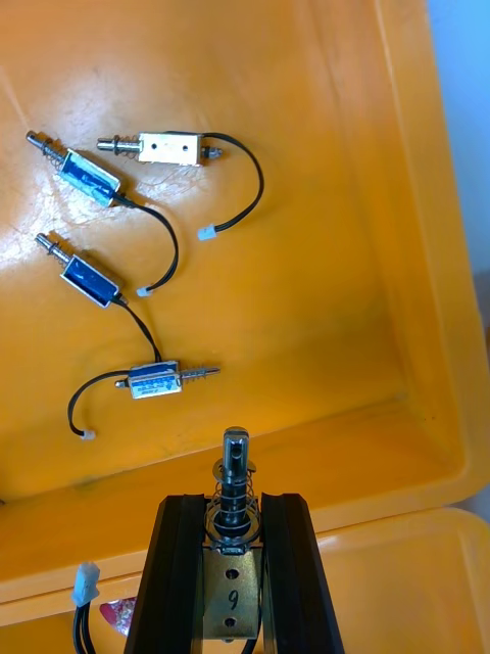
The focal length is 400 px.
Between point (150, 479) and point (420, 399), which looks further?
point (150, 479)

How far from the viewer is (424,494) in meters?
0.191

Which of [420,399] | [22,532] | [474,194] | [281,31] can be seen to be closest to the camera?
[281,31]

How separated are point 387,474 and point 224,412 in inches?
4.03

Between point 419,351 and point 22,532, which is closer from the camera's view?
point 419,351

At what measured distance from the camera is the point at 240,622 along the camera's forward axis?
92 millimetres

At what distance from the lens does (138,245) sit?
0.729ft

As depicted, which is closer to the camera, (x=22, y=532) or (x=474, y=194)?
(x=474, y=194)

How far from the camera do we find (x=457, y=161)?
0.202 m

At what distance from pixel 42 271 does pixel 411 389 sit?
0.228 meters

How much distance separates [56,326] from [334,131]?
0.622 feet

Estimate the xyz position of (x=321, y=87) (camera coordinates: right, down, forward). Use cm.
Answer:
(4.1, -11.0, 19.1)

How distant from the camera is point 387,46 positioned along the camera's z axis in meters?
0.129

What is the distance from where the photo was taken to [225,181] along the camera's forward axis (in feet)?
0.684

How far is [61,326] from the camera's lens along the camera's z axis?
0.241m

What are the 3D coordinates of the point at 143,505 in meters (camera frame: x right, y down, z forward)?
(-0.057, 0.116, 0.246)

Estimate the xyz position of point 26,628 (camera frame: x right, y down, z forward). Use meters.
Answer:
(-0.161, 0.239, 0.305)

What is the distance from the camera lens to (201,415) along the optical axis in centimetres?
25.8

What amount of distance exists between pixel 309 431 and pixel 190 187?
0.532 ft

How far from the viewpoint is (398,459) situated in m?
0.209

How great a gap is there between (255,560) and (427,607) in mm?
307

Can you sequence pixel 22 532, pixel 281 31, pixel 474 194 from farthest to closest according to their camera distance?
1. pixel 22 532
2. pixel 474 194
3. pixel 281 31

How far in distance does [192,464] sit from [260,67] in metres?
0.231
